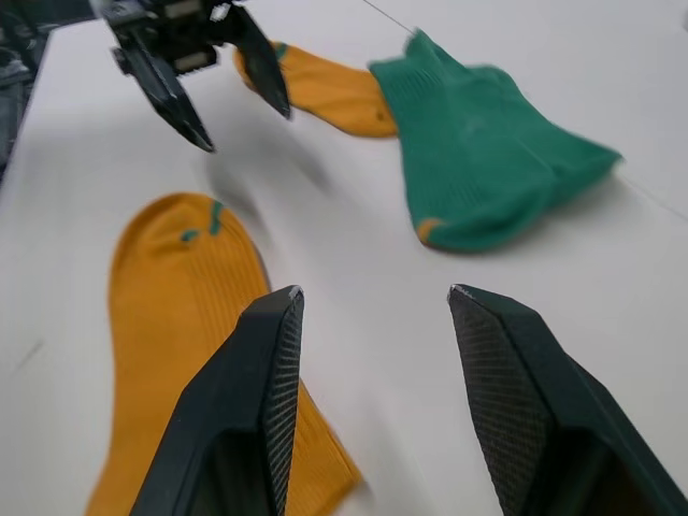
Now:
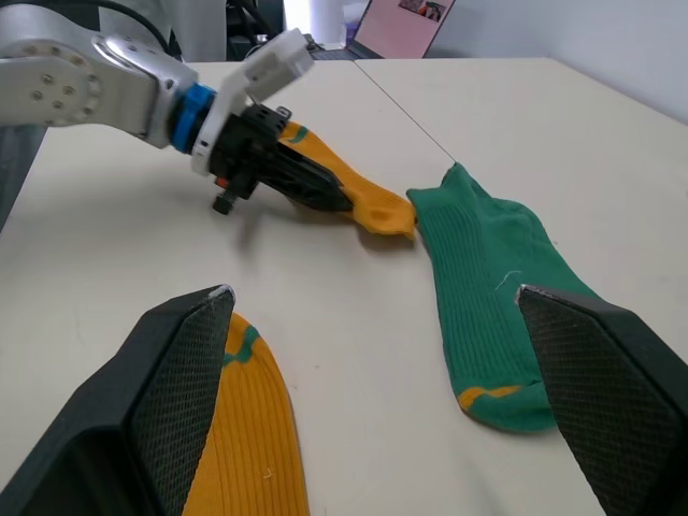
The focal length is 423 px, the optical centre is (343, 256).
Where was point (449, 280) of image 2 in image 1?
[413, 140]
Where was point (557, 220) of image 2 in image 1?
[534, 77]
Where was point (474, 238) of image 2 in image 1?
[436, 98]
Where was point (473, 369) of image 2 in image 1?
[432, 209]
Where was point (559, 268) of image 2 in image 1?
[528, 114]
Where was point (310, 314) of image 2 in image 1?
[280, 190]
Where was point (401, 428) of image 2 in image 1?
[362, 264]
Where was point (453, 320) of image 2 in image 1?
[415, 174]
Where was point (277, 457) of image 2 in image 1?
[246, 294]
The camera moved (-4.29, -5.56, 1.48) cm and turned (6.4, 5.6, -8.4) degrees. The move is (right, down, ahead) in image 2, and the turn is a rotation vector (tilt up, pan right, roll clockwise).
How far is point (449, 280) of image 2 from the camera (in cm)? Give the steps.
Match in image 1: (413, 140)
Lens distortion: small
Corrected for the turn = (413, 140) rotated by (-6.4, -5.6, 8.4) degrees = (382, 198)
Disparity in y = 198 - 280 = -82 px
Pixels from centre = 198 - 256 = -58 px
Depth = (focal length * move down - pixels from centre * move ahead) / disparity = (423 * (-5.56) - (-58) * 1.48) / (-82) = (-2351.88 - (-85.84)) / (-82) = -2266.04 / (-82) = 27.6 cm
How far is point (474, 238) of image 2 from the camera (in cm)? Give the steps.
Match in image 1: (436, 98)
Lens distortion: small
Corrected for the turn = (436, 98) rotated by (-6.4, -5.6, 8.4) degrees = (409, 163)
Disparity in y = 163 - 238 = -75 px
Pixels from centre = 163 - 256 = -93 px
Depth = (focal length * move down - pixels from centre * move ahead) / disparity = (423 * (-5.56) - (-93) * 1.48) / (-75) = (-2351.88 - (-137.64)) / (-75) = -2214.24 / (-75) = 29.5 cm
